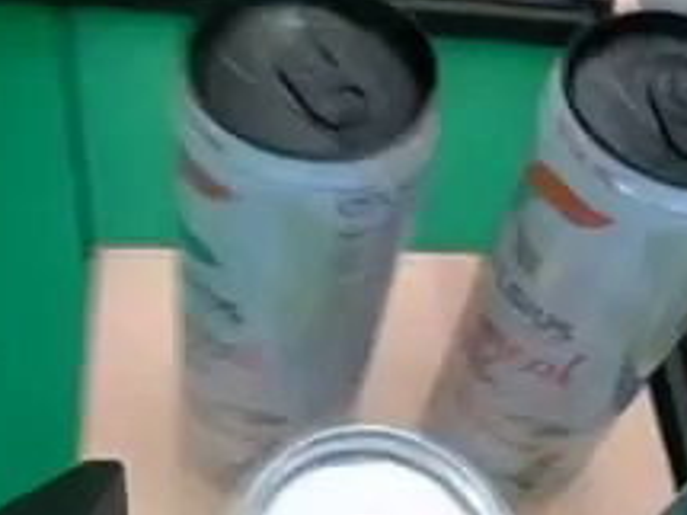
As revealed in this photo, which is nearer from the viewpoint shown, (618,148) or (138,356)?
(618,148)

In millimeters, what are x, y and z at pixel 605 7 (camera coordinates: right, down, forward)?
(135, -128, 546)

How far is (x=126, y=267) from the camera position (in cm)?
37.2

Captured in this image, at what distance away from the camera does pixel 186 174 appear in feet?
0.752

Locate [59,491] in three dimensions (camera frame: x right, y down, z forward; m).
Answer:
(-0.026, 0.022, 0.094)

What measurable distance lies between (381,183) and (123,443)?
15.6 centimetres

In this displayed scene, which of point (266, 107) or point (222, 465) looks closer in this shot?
point (266, 107)

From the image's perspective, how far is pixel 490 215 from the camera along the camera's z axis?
46.8cm

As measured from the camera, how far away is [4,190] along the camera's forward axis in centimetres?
44.6

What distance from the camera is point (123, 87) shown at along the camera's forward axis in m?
0.493

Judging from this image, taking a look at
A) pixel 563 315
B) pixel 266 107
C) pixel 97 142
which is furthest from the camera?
pixel 97 142

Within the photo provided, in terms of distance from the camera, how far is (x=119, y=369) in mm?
347

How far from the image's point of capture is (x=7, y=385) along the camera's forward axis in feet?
1.276

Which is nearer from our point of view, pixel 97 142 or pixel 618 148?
pixel 618 148

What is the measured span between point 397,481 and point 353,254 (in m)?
0.061

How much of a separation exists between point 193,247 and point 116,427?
0.369 feet

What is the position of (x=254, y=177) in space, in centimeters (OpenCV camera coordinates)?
(-1.9, -1.6, 21.5)

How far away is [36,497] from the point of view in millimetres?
92

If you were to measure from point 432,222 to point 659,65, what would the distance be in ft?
0.745

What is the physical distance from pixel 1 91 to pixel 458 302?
0.241 metres

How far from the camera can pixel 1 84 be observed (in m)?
0.483

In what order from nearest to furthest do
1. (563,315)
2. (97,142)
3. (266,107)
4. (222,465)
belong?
(266,107) < (563,315) < (222,465) < (97,142)

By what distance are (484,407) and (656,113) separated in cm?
10.9
